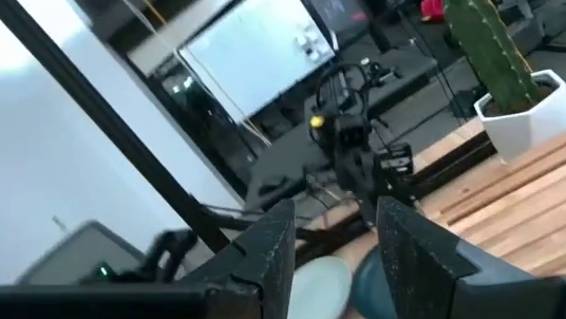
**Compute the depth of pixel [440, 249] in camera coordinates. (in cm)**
7

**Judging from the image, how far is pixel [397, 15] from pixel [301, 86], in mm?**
1192

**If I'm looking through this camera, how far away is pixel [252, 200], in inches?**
49

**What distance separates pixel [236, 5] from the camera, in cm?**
350

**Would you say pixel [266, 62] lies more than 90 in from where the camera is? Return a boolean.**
true

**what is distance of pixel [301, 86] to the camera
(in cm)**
369

